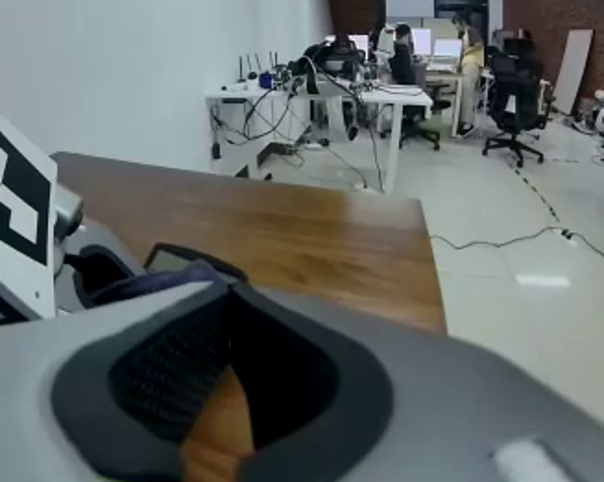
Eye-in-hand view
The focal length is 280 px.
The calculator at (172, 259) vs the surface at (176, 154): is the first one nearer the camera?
Yes

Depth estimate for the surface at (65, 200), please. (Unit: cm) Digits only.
12.2

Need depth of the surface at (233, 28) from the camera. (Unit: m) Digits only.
1.473

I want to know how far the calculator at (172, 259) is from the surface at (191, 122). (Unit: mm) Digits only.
1317

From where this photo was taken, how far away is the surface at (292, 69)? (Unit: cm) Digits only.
117.2

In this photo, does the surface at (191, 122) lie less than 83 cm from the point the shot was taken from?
No

